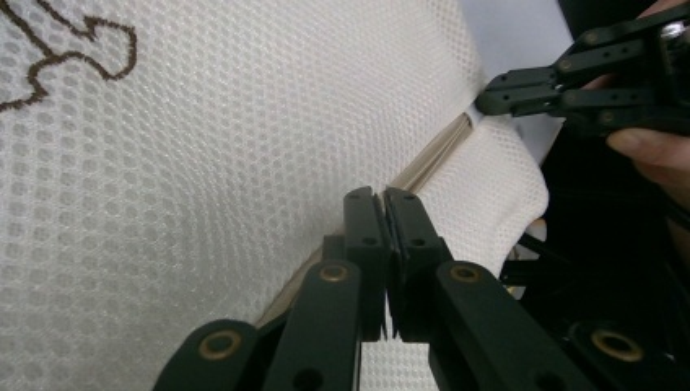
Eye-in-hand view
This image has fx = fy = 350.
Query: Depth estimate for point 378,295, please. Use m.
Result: Depth: 0.079 meters.
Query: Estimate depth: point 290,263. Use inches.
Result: 4.6 inches from the camera.
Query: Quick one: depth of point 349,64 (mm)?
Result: 151 millimeters from the camera.
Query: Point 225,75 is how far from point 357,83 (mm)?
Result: My estimate is 58 millimeters.
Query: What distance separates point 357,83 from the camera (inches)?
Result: I'd say 6.0 inches.
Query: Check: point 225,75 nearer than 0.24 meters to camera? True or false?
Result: true
